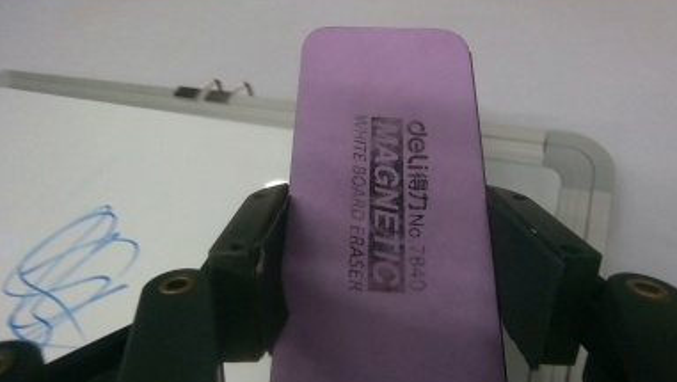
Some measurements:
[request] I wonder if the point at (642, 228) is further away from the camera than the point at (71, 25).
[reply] No
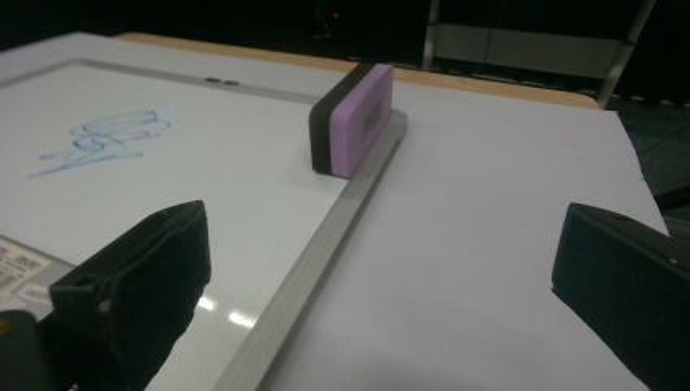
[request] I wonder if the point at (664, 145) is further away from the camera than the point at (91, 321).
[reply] Yes
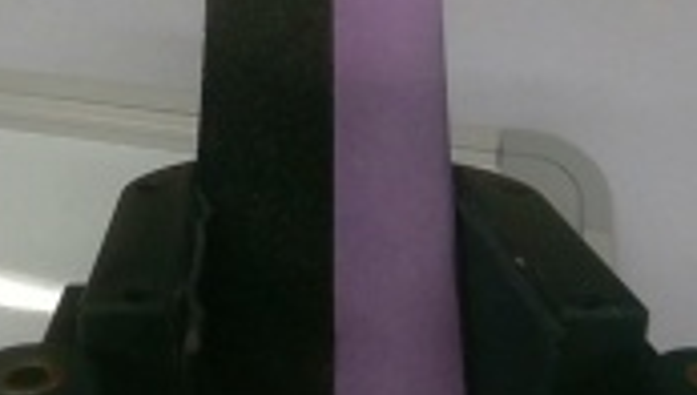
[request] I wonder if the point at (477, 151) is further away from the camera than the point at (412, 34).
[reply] Yes
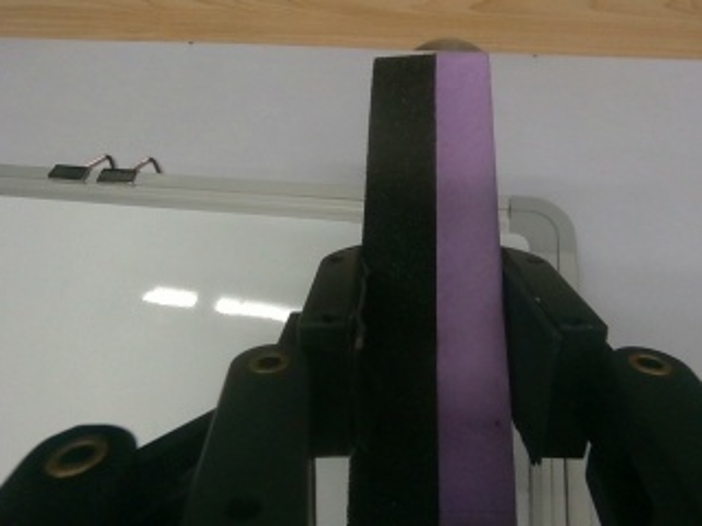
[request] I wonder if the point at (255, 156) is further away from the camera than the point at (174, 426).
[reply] Yes
